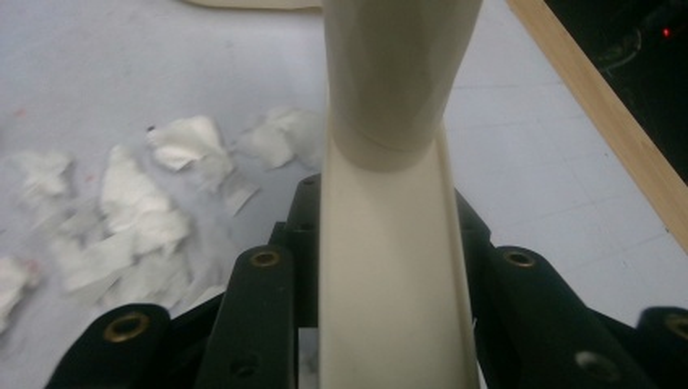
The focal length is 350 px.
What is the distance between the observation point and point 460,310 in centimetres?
6.9

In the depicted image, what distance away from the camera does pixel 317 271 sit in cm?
7.9

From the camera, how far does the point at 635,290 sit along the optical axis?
18.4cm

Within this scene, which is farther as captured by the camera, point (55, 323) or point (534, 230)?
point (534, 230)

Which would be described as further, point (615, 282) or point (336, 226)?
point (615, 282)

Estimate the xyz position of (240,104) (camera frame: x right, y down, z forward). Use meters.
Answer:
(-0.047, -0.041, 0.161)

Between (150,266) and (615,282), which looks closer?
(150,266)

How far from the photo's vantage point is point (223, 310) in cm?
5.9

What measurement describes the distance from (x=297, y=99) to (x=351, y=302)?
126 mm

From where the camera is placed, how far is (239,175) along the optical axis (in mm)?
145

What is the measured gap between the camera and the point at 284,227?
0.086m

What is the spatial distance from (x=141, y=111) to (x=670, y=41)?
186.0cm

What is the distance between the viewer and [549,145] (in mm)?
220

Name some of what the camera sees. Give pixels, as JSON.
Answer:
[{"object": "brush handle", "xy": [398, 122]}]

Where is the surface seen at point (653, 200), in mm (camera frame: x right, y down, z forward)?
(220, 4, 248)

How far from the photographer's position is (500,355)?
63 mm

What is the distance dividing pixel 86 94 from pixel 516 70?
25.4 cm

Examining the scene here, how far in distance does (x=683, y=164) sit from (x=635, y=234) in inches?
57.85
